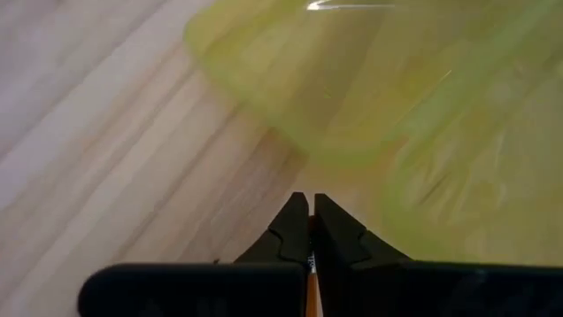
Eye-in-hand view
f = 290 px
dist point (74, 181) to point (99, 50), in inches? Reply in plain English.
About 3.7 inches apart.

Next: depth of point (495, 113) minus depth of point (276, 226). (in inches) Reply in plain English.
Close to 3.6 inches.

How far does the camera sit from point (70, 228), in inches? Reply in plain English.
Around 5.7 inches.

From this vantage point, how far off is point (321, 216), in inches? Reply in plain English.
The camera is 3.3 inches from point (321, 216).

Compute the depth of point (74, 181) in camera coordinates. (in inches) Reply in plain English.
Approximately 6.1 inches.

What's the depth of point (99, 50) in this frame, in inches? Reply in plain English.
Somewhere near 7.5 inches.

